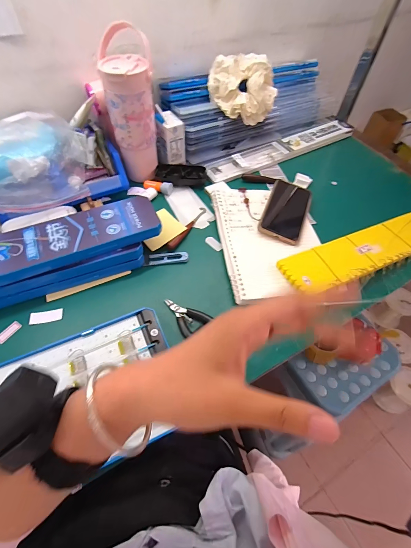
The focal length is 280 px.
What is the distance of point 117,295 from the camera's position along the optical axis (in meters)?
0.489

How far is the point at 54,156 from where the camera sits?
49.3 centimetres

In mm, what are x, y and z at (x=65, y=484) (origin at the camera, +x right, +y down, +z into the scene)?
(-102, 153, 202)

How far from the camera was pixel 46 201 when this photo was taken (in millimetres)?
502

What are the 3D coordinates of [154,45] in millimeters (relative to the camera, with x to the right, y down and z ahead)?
(-107, -485, 591)

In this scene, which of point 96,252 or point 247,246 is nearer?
point 96,252

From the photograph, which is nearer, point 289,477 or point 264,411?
point 264,411

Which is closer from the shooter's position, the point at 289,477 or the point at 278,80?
the point at 278,80

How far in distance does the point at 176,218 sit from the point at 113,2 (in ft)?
1.342

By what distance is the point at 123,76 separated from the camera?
459mm

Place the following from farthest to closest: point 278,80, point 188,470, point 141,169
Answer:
point 278,80 → point 141,169 → point 188,470

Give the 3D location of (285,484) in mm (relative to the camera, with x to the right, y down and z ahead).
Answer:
(119, 313, 413)

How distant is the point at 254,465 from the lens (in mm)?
447

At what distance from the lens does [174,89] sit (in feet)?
1.976

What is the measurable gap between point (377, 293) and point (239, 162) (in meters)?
0.405

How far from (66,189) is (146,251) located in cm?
20.0

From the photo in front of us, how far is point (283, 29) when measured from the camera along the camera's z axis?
0.707 m

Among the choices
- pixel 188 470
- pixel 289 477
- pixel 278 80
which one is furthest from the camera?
pixel 289 477

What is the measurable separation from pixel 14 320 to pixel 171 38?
640mm

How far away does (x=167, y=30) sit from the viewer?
1.902ft

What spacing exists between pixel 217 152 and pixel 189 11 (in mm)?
270

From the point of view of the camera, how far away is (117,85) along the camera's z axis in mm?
464

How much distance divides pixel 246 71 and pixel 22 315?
0.667m
